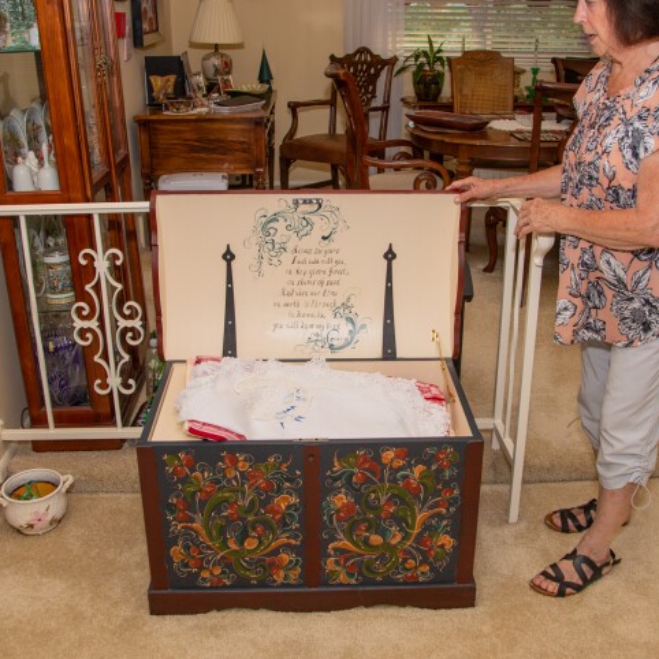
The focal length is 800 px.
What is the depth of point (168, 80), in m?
4.102
